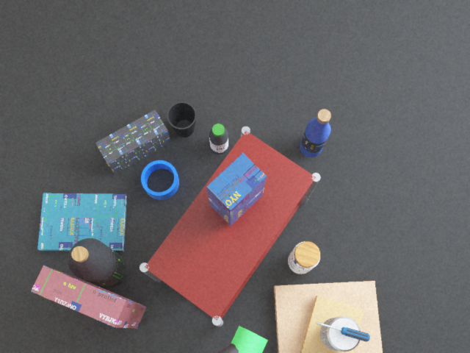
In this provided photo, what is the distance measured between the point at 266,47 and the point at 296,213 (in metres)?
0.479

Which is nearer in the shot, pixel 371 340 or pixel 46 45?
pixel 371 340

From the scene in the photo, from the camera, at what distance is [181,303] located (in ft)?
4.716

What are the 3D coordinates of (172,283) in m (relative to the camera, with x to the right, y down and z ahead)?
(-0.129, 0.223, 1.206)

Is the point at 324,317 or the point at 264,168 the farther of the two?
the point at 324,317

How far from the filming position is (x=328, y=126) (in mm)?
1387

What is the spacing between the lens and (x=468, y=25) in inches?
64.73

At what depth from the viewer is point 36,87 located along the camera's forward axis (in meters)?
1.586

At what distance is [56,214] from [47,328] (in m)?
0.281

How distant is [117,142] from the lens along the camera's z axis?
56.77 inches

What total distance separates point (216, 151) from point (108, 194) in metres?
0.300

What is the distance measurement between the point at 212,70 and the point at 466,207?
768 millimetres

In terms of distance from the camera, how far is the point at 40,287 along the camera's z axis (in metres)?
1.162

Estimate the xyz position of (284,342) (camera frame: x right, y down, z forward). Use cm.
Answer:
(11.9, 39.6, 138.2)

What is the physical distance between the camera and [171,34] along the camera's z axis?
5.350ft

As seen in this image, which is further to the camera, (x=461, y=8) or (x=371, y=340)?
(x=461, y=8)

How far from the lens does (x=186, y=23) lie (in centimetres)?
163.9
